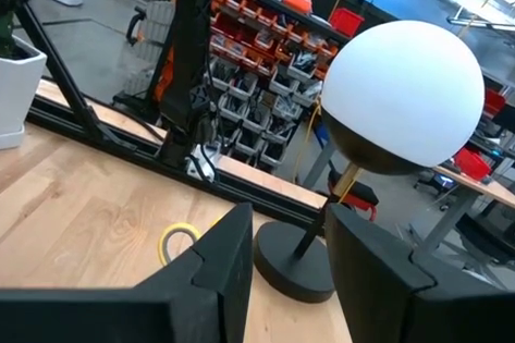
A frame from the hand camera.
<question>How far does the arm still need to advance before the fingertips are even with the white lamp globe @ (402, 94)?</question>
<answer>approx. 30.3 cm</answer>
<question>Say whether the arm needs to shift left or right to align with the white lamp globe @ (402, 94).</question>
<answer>right</answer>
